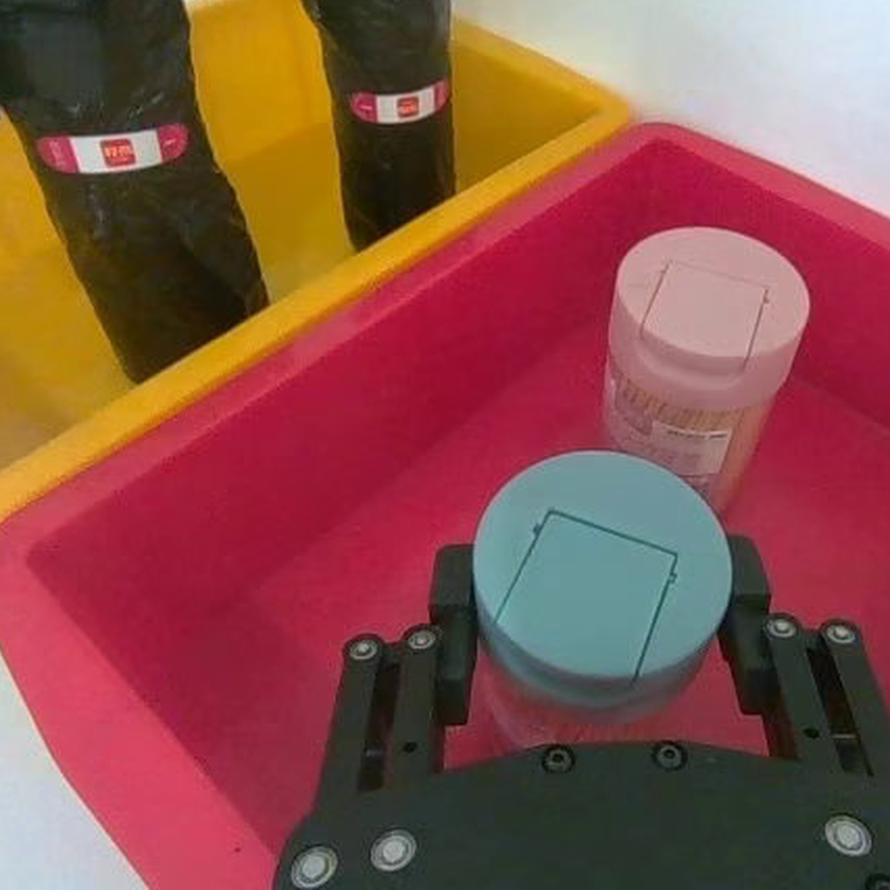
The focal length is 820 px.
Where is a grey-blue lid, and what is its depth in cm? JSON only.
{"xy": [601, 588], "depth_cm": 14.9}
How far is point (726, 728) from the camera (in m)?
0.211
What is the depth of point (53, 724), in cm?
14.3
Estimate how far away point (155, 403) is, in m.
0.189
